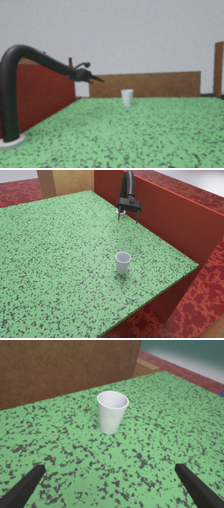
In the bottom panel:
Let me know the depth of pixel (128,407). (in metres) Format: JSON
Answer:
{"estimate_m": 0.507}
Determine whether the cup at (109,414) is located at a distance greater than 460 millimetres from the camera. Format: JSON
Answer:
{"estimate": false}
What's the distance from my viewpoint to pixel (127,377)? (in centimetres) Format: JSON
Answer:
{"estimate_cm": 111.7}
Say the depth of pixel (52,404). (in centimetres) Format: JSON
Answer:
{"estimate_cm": 45.4}
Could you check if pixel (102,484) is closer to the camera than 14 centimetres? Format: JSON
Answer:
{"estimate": false}
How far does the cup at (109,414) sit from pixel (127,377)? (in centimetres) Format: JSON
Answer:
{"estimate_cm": 89.7}
